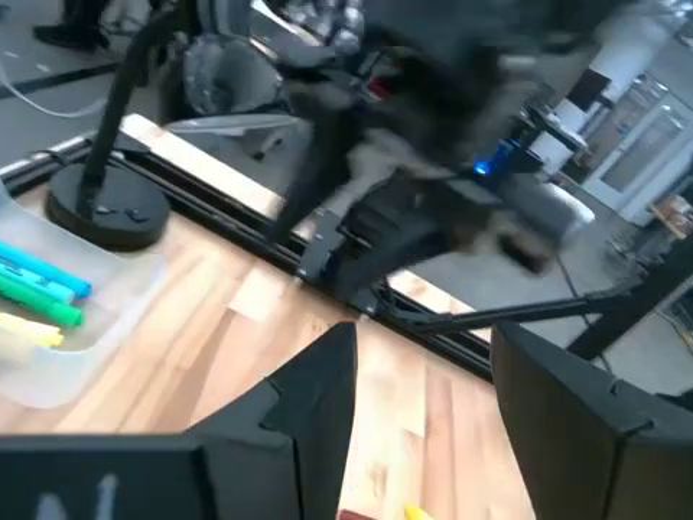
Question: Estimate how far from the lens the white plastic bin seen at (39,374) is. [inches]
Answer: 14.8 inches

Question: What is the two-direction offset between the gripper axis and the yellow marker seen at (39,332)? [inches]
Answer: left: 12.0 inches, down: 5.3 inches

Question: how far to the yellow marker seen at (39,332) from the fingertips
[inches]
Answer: 16.5 inches

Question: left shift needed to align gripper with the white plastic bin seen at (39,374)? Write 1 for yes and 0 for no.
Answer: 1

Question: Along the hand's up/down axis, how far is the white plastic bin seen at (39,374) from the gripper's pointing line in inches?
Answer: down: 6.2 inches

